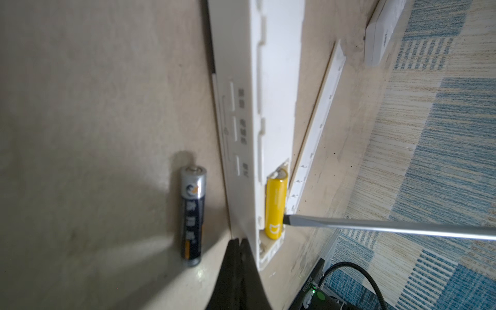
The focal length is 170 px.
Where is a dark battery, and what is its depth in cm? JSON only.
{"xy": [193, 173], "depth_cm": 6.6}
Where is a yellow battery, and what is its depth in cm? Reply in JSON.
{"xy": [278, 180], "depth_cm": 8.2}
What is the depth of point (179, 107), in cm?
6.2
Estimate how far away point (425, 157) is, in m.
0.446
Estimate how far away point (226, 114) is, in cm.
7.0
